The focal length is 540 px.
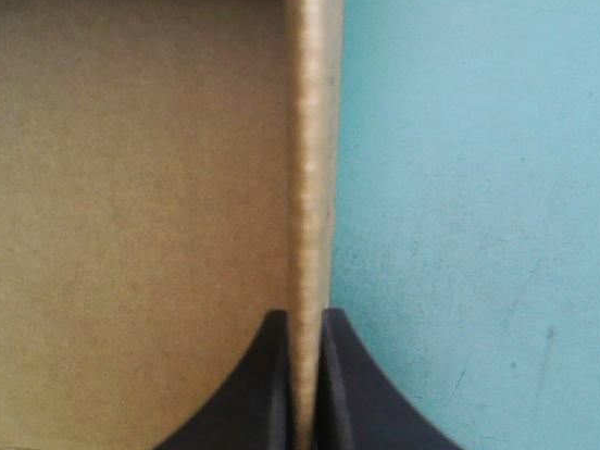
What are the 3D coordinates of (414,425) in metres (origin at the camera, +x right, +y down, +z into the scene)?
(0.016, 0.028, 0.077)

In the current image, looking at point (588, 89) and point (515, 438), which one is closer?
point (515, 438)

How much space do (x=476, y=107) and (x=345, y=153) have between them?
125 millimetres

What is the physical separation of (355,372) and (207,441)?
0.03m

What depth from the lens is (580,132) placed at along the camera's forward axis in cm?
46.0

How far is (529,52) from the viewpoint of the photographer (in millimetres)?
491

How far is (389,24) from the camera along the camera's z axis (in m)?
0.52

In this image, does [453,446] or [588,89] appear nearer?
[453,446]

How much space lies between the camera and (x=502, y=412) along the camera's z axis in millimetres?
400

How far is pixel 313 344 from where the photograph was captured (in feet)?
0.34

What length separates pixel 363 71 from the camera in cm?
51.1

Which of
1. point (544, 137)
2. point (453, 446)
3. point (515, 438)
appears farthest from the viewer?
point (544, 137)

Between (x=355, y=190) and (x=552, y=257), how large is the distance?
166 mm

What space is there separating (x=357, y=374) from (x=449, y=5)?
20.08 inches

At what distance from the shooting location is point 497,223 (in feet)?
1.46

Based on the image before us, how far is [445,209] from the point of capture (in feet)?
1.50

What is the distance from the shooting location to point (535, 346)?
0.41 metres

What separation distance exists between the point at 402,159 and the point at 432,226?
0.221 ft

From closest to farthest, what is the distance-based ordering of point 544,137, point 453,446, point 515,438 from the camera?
point 453,446 → point 515,438 → point 544,137

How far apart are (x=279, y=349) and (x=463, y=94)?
441mm

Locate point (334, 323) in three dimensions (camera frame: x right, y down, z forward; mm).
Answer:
(7, 20, 111)

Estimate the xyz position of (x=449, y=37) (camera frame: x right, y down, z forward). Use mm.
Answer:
(142, -179, 509)

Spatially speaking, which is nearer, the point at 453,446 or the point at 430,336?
the point at 453,446
